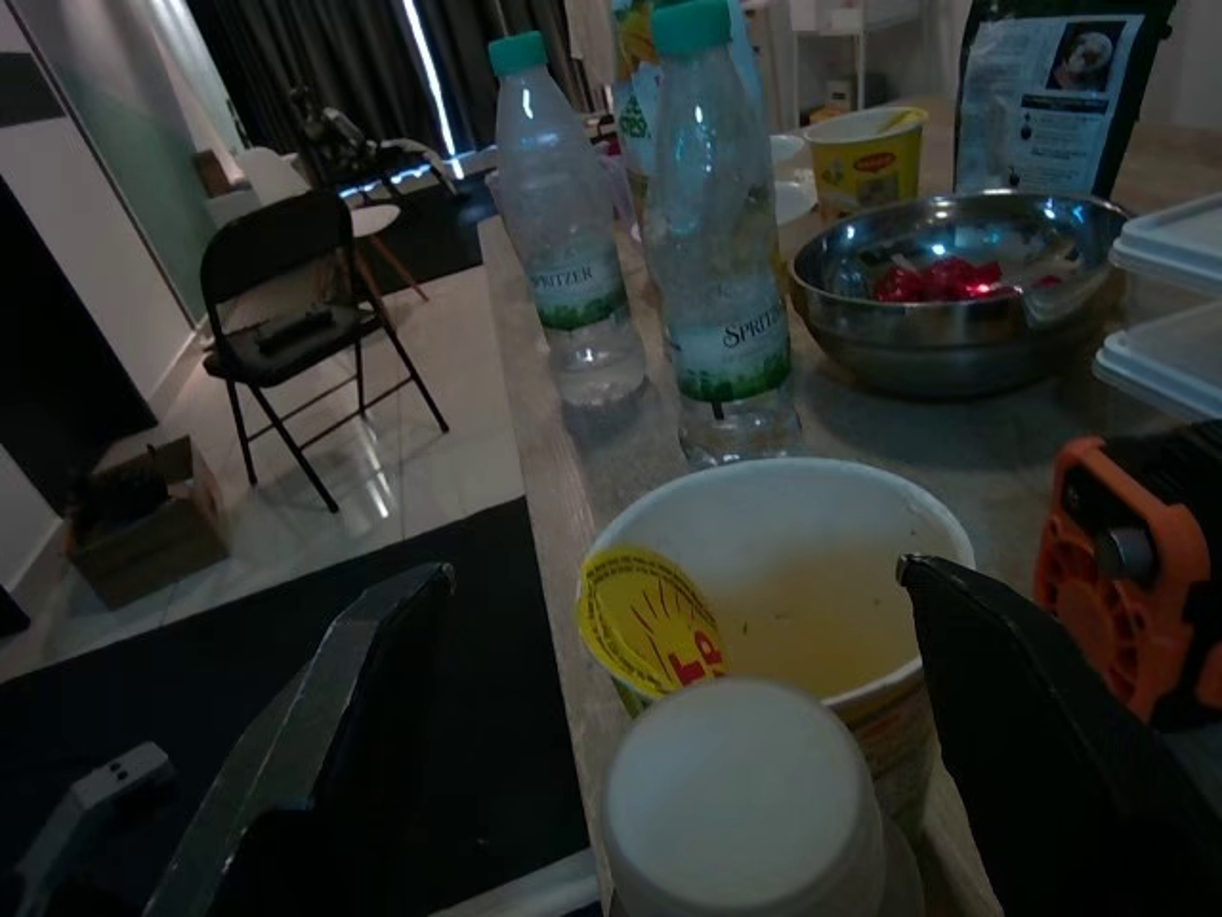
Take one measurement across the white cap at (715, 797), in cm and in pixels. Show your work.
Real size ≈ 3.6 cm
Edges: (604, 797), (873, 797)
Apparent size = 873 - 604 = 269 px
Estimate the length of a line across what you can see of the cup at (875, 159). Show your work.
Real size ≈ 7.1 cm
Edges: (817, 173), (919, 150)
Apparent size = √((919 - 817)² + (173 - 150)²) = 105 px
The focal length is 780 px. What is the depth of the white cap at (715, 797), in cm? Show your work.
Depth = focal length · real size / apparent size = 780 · 3.6 / 269 = 10.4 cm
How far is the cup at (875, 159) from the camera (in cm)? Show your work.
Depth = focal length · real size / apparent size = 780 · 7.1 / 105 = 52.7 cm
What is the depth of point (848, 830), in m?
0.10
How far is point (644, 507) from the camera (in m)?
0.22
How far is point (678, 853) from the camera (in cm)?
9.7
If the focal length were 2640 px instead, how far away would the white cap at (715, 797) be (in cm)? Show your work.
Depth = focal length · real size / apparent size = 2640 · 3.6 / 269 = 35.3 cm
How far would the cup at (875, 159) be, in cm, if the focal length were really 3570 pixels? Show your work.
Depth = focal length · real size / apparent size = 3570 · 7.1 / 105 = 241.4 cm
